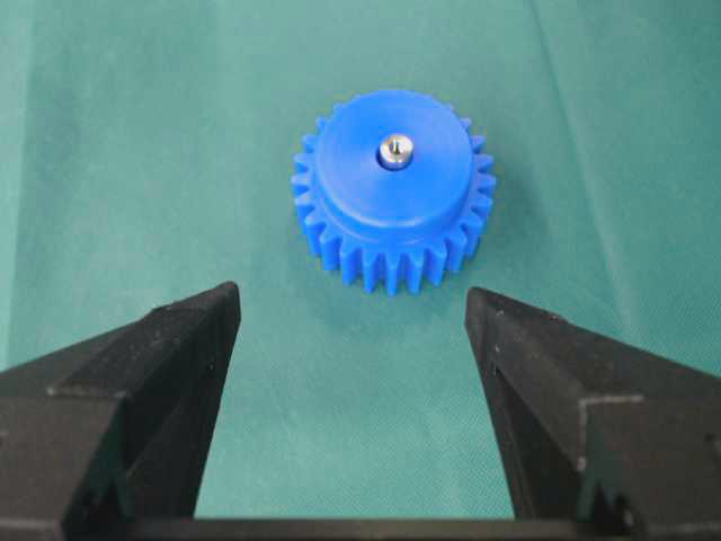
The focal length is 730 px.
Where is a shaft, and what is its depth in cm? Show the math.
Location: (394, 150)
Edges: (379, 152), (412, 152)
Apparent size = 412 − 379 = 33 px
Physical size ≈ 1.2 cm
Distance from the camera = focal length × physical size ÷ apparent size = 730 × 1.2 ÷ 33 = 26.5 cm
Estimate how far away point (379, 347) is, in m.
0.290
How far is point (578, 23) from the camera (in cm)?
34.7
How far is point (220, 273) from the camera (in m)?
0.302
